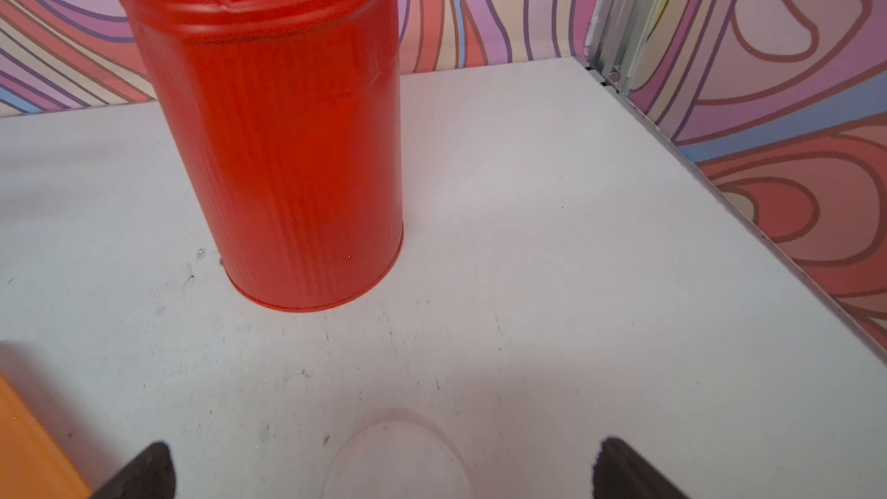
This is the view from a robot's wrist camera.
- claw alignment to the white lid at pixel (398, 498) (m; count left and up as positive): -0.003, -0.062
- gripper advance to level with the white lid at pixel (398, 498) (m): 0.032
